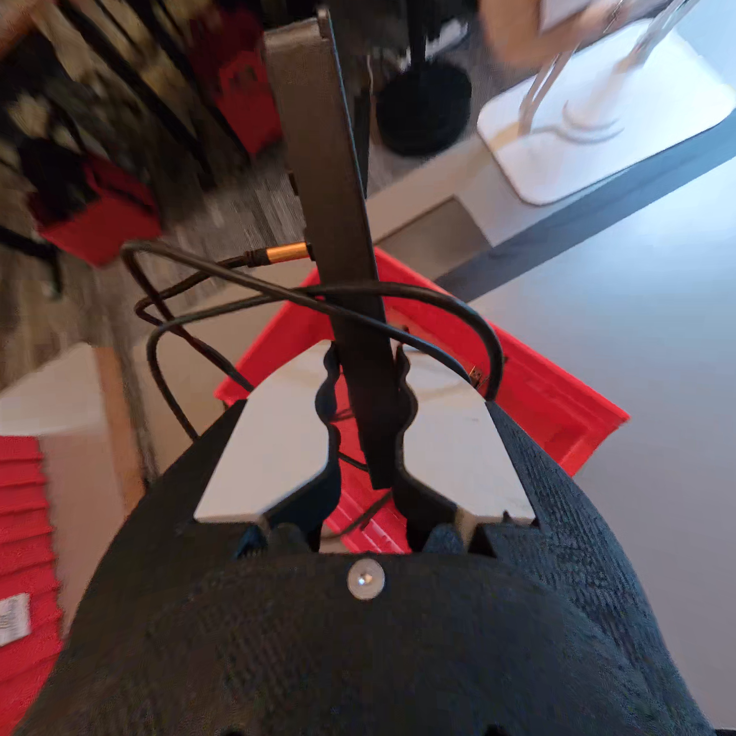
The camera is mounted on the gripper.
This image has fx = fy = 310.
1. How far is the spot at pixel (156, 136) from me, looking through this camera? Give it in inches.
66.9 in
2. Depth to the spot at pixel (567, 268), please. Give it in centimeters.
34.4 cm
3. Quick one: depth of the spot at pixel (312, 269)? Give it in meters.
0.429 m
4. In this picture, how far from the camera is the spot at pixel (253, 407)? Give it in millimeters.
91 mm
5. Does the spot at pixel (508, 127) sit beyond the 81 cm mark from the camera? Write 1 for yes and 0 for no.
0
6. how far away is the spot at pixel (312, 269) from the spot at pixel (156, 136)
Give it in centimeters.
202.2 cm
